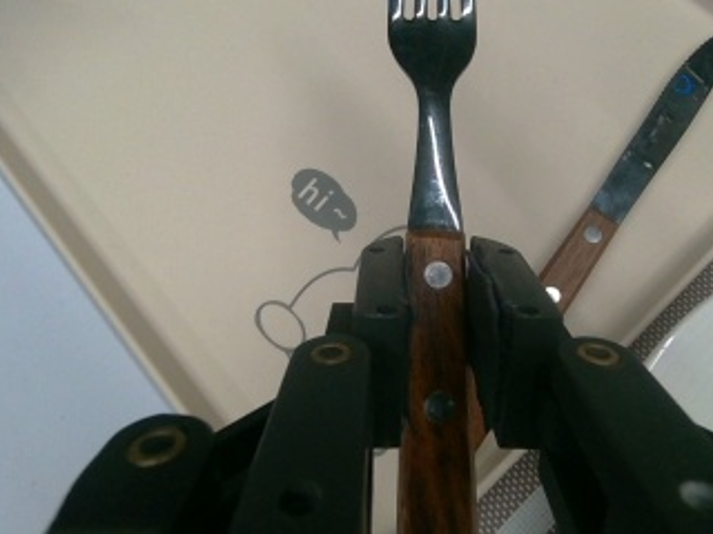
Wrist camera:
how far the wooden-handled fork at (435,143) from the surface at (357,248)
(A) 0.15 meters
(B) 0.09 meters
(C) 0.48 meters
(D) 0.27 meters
B

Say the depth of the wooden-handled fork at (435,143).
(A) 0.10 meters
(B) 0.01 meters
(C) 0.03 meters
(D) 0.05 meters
A

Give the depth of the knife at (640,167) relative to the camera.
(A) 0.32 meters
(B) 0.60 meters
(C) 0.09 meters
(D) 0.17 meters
D

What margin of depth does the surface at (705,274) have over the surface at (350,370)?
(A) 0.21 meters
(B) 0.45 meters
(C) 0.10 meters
C

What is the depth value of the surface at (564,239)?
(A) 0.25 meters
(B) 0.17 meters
B

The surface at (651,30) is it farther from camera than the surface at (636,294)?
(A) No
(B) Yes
B

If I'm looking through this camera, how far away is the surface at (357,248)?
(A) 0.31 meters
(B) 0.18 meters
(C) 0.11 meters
B

